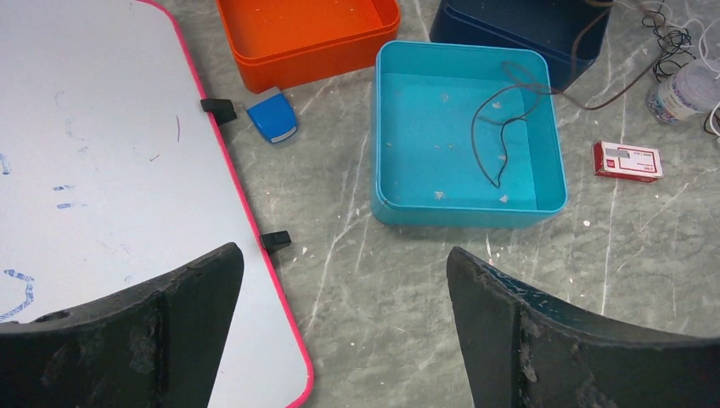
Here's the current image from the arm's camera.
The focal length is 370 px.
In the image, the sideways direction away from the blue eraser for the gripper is right.
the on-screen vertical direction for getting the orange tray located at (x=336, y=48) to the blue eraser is down
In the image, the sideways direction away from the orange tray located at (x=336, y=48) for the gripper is right.
